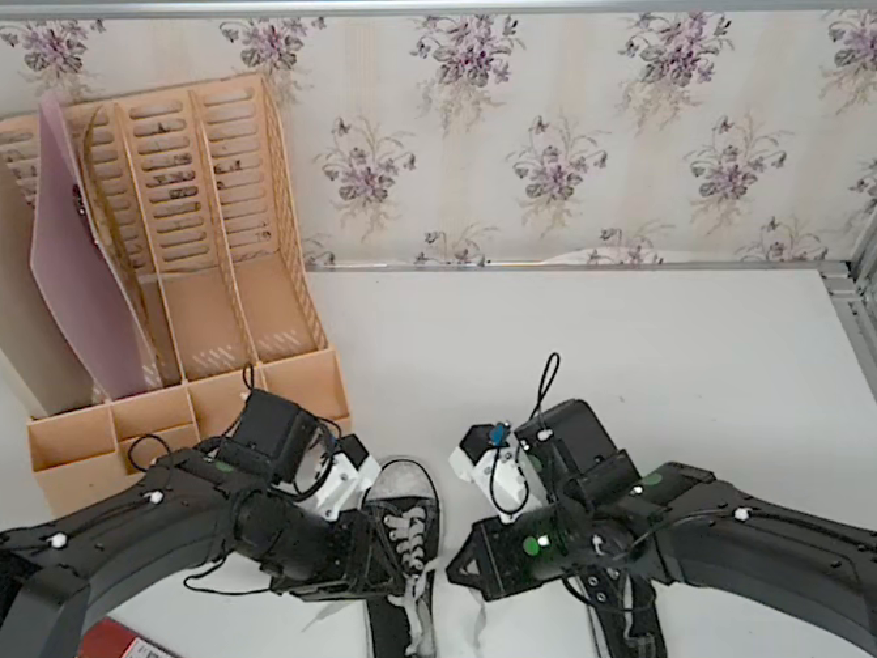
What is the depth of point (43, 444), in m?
0.977
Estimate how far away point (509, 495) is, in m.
0.825
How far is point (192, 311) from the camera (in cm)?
122.7
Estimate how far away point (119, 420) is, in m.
0.986
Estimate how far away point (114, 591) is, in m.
0.551
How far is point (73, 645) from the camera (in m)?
0.491
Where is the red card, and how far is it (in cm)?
(123, 654), 88.9 cm
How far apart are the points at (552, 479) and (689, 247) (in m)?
0.636
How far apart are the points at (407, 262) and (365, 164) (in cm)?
16.5
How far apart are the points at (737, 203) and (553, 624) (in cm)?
61.5
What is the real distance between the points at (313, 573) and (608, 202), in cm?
65.1
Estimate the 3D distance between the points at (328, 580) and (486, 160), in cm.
58.6
